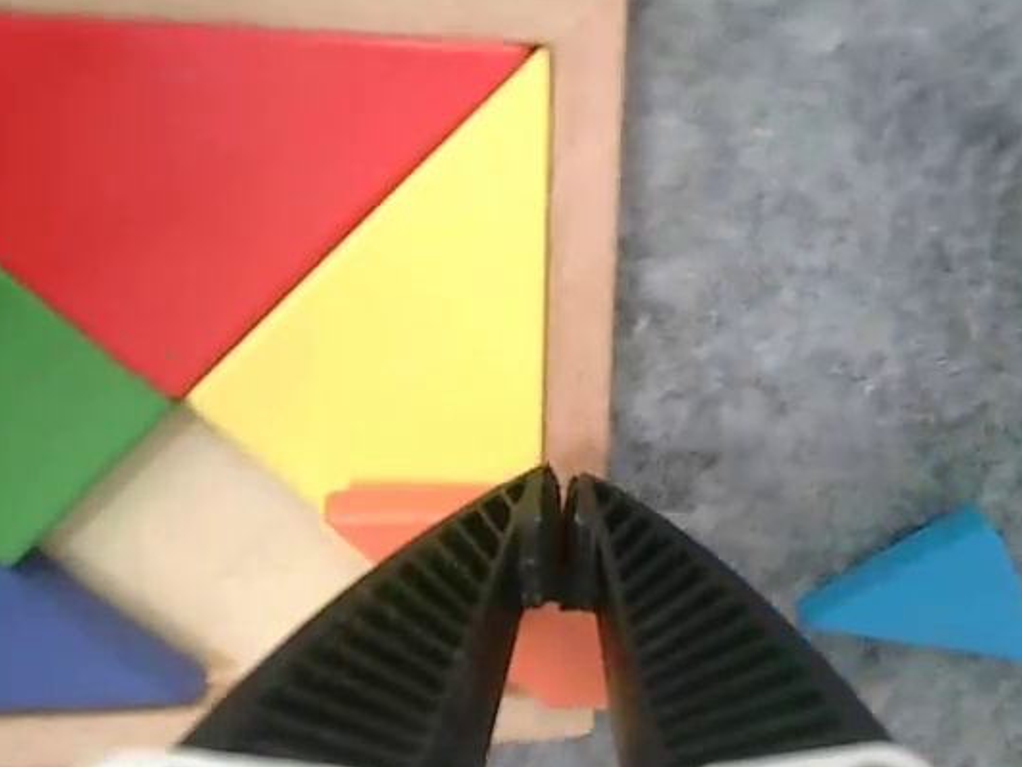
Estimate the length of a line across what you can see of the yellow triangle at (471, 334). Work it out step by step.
True size: about 3.8 cm
Opposite edges: (363, 223), (542, 406)
Size in the image = sqrt((542 - 363)^2 + (406 - 223)^2) = 256 px
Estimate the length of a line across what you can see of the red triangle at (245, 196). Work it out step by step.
True size: about 4.3 cm
Opposite edges: (238, 338), (255, 29)
Size in the image = sqrt((255 - 238)^2 + (338 - 29)^2) = 309 px
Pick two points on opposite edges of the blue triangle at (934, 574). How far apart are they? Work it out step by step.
True size: about 2.2 cm
Opposite edges: (924, 645), (943, 517)
Size in the image = sqrt((943 - 924)^2 + (645 - 517)^2) = 129 px
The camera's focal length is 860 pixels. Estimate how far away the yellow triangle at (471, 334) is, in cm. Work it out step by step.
Depth = focal length * true size / size in the image = 860 * 3.8 / 256 = 12.8 cm
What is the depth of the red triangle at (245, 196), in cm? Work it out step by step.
Depth = focal length * true size / size in the image = 860 * 4.3 / 309 = 12.0 cm
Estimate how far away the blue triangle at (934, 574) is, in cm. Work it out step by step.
Depth = focal length * true size / size in the image = 860 * 2.2 / 129 = 14.7 cm
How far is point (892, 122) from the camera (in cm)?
13.3
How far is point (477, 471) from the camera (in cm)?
13.8
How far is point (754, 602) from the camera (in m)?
0.102
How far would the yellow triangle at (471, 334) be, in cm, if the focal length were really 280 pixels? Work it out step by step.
Depth = focal length * true size / size in the image = 280 * 3.8 / 256 = 4.2 cm
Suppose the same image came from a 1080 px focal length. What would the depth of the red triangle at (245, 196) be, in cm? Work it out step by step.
Depth = focal length * true size / size in the image = 1080 * 4.3 / 309 = 15.0 cm
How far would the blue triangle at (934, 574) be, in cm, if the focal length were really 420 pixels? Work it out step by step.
Depth = focal length * true size / size in the image = 420 * 2.2 / 129 = 7.2 cm
